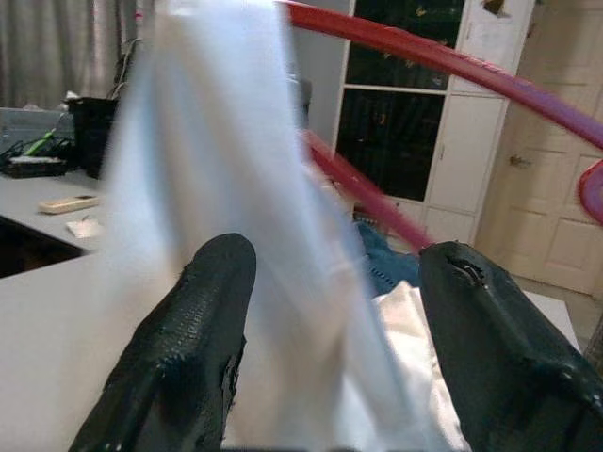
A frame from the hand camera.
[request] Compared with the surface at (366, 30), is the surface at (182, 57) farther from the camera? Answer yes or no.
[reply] no
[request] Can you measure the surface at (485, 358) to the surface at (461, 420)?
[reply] ~0.017 meters
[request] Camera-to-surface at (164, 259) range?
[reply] ~0.110 meters
